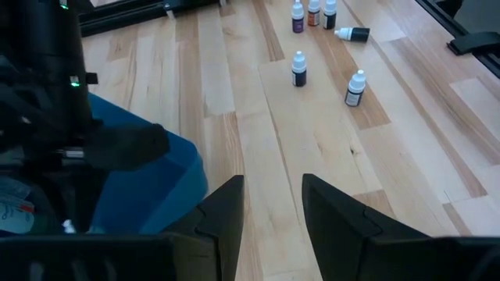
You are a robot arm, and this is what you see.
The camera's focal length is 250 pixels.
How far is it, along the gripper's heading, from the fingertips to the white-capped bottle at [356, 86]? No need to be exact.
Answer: 0.20 metres
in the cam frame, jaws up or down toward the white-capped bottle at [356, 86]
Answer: up
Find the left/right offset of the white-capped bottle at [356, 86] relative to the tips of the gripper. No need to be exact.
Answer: 0.11 metres to the right
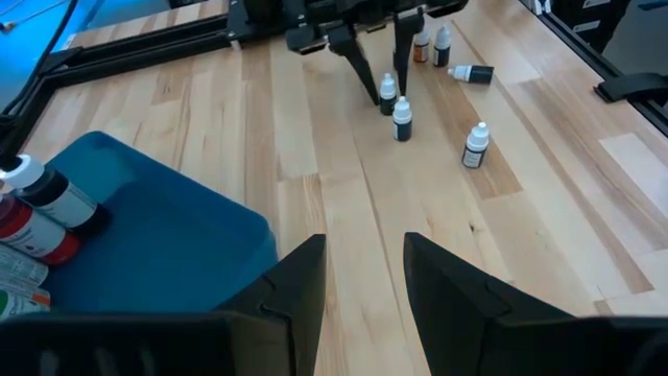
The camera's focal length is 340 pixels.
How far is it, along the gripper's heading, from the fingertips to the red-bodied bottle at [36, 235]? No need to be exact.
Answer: 0.17 metres
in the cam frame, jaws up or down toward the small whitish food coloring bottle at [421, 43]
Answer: up
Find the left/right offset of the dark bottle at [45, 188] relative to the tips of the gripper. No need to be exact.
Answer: 0.26 metres to the left
